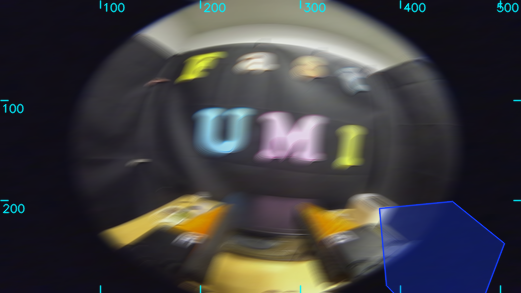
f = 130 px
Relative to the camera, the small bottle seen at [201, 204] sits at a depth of 16.3 in.
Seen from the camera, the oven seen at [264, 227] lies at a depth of 10.5 in.
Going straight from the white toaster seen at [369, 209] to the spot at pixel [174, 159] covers 44.2 in.
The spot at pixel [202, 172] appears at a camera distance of 30.1 in.
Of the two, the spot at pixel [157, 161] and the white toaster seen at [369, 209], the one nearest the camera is the white toaster seen at [369, 209].
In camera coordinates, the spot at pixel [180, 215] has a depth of 18.7 in.
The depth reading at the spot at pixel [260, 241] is 9.1 in.
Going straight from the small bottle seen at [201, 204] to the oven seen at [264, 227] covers 10.9 in.
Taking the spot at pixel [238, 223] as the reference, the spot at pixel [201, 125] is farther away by 19.1 in.
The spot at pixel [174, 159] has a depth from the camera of 29.3 in.
